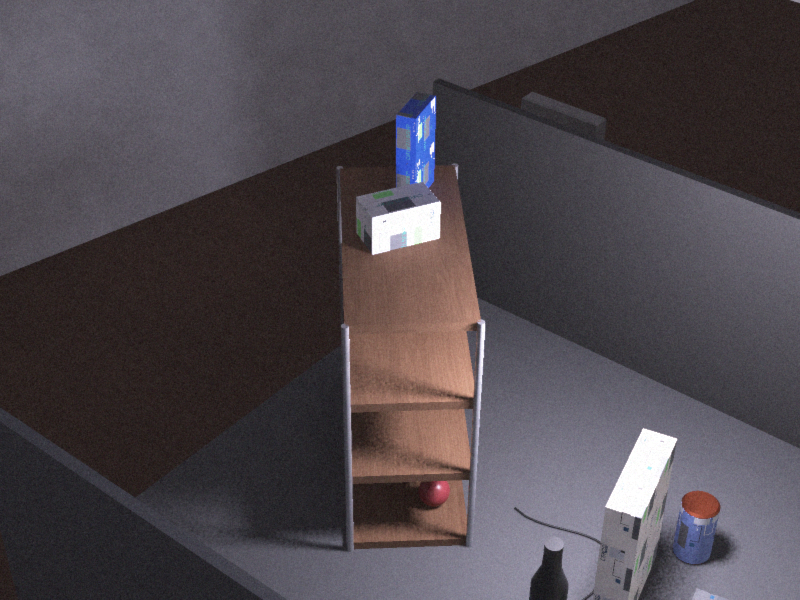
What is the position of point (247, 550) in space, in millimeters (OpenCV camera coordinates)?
(-269, 441, 2321)

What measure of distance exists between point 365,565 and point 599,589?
417 millimetres

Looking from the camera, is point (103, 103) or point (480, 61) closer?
point (103, 103)

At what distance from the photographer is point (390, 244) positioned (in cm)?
217.9

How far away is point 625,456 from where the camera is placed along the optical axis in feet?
8.259

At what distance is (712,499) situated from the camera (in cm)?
225.8

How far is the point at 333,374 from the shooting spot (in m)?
2.706

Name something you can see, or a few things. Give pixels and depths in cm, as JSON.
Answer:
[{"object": "bottle", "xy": [550, 574], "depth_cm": 204.9}]

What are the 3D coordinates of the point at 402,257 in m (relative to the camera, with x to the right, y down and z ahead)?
(0.004, -0.070, 2.170)

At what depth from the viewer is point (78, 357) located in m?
4.168

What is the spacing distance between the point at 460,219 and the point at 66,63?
2.431 metres

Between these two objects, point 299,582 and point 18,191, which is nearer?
point 299,582

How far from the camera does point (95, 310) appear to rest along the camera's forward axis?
4.364m

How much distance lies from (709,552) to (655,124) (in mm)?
3338

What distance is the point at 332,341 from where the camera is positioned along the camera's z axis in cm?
424.1

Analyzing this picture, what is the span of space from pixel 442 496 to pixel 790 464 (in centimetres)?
68.3

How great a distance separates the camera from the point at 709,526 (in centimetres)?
224.3

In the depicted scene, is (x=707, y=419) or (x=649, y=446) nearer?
(x=649, y=446)
